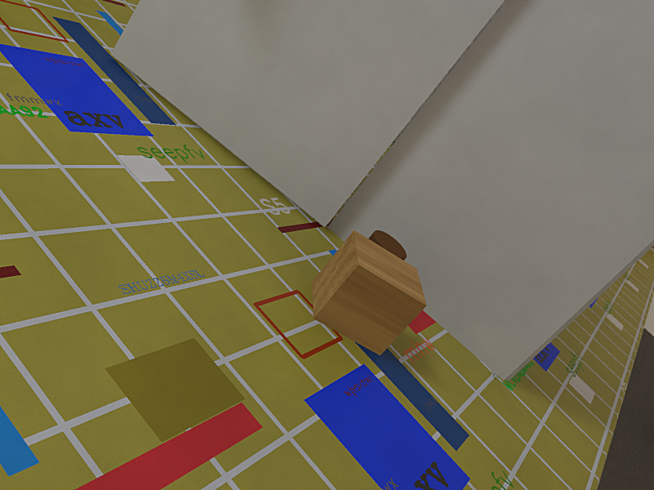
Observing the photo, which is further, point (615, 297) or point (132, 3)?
point (615, 297)

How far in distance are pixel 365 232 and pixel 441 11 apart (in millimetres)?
148

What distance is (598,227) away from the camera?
1.333 ft

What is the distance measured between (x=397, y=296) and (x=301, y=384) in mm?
76

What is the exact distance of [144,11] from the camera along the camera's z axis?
44.0 centimetres

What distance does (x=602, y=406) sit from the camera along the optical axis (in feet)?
1.730

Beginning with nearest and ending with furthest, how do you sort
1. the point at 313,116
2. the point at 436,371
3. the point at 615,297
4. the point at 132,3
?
the point at 436,371 → the point at 313,116 → the point at 132,3 → the point at 615,297

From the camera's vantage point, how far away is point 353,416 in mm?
313

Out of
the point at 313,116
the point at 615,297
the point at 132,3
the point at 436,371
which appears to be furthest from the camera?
the point at 615,297

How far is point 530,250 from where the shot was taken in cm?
42.3

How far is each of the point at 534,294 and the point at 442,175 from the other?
0.313ft

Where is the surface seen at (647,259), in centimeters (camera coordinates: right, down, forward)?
(61.4, 2.7, 129.1)

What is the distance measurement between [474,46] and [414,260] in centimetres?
14.0

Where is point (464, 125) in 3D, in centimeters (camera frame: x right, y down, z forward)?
(8.6, -7.4, 41.7)

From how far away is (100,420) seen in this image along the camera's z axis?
8.81 inches

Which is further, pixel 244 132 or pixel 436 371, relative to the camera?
pixel 244 132

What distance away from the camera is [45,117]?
0.348 metres

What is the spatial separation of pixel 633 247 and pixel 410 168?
5.61 inches

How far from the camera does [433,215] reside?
438 mm

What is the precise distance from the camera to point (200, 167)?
41.5 centimetres

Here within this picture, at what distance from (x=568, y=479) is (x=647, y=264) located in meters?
0.970

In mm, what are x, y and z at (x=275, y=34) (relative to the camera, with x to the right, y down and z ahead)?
(-32, -132, 423)
